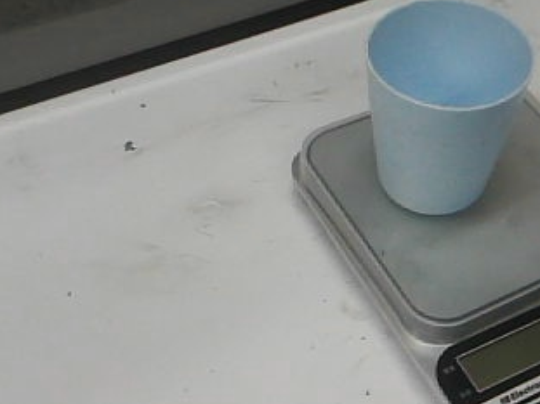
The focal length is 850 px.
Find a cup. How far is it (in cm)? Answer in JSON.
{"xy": [448, 63], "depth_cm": 42.1}
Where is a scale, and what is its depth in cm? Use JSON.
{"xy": [533, 306], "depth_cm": 42.1}
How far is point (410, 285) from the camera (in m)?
0.410
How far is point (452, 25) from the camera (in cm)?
40.7
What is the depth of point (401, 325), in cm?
41.3
